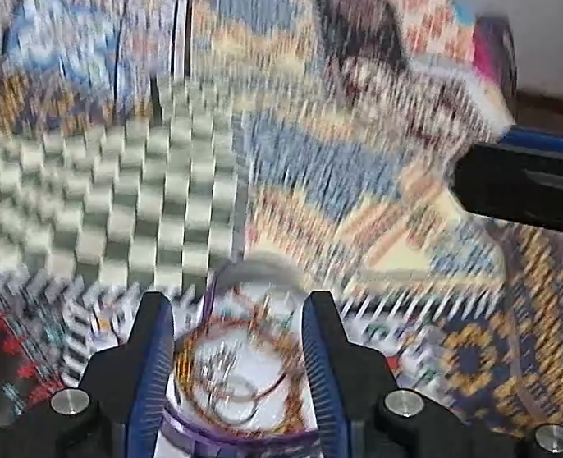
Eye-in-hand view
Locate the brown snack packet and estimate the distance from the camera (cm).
I can't tell, because I don't see any brown snack packet.
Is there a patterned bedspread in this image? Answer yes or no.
Yes.
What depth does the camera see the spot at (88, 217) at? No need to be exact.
I'd say 26 cm.
